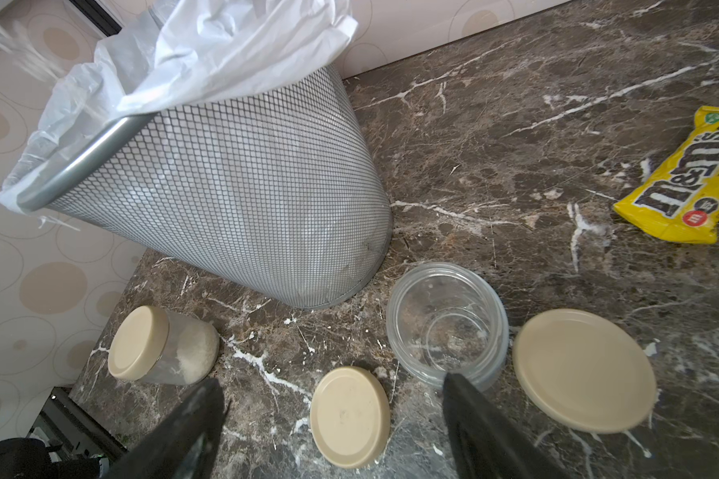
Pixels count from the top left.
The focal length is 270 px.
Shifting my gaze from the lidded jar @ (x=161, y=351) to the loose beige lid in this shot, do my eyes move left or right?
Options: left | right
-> right
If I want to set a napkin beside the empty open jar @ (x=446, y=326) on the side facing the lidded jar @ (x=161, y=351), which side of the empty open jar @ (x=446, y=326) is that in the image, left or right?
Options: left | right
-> left
